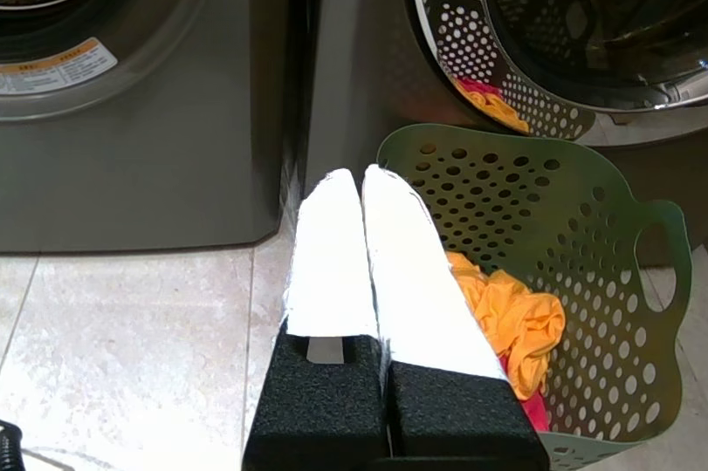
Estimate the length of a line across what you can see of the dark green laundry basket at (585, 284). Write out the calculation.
Physical size ≈ 35.1 cm
Endpoints: (501, 135), (666, 429)
Apparent size = √((666 − 501)² + (429 − 135)²) = 337 px
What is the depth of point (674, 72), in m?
0.629
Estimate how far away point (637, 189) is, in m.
0.770
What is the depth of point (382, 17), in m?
0.577
